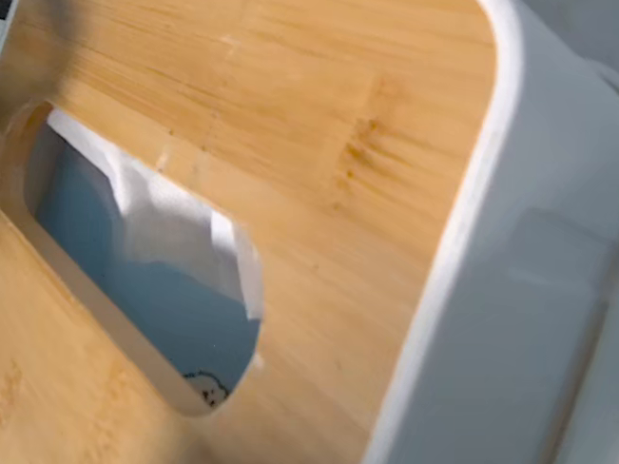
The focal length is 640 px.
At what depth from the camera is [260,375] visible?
0.330 feet

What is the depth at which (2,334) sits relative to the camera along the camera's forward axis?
0.17 meters

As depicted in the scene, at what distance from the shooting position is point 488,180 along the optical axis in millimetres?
78

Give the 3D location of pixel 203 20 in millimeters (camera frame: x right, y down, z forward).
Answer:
(-21, -40, 127)

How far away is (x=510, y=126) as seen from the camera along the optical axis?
7.8 centimetres

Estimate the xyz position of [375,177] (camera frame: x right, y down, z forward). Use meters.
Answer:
(0.009, -0.008, 0.091)

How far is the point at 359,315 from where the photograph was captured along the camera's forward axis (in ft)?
0.29

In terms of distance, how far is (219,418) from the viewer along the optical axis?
106mm

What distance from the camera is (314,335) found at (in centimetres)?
9.4

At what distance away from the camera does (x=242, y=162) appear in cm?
11.2

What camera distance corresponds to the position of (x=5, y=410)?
160 millimetres
